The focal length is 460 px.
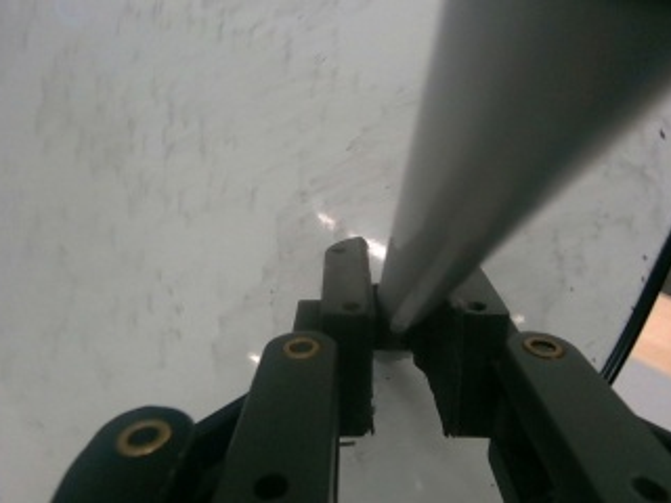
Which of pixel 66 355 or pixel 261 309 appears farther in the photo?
pixel 66 355

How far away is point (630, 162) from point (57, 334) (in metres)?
0.197

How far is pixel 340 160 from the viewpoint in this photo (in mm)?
144

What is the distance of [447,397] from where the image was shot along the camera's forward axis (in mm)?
79

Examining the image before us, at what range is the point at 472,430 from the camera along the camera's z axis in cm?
7.6

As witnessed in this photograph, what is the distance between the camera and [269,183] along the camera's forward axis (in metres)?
0.153

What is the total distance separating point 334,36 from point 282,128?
3.8 centimetres

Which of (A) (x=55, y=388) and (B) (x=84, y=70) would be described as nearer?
(A) (x=55, y=388)

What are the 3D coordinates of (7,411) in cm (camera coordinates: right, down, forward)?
(-12.4, 6.1, 17.6)

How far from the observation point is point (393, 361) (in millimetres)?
100

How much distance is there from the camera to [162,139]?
181mm

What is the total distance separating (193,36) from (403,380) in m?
0.167

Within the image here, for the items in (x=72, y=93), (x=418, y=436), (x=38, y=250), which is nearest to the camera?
(x=418, y=436)

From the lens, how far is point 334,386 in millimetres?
65

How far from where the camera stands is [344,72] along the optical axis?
0.153 meters

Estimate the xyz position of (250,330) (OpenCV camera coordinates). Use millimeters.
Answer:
(-26, 24, 141)

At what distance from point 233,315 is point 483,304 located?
3.52 inches
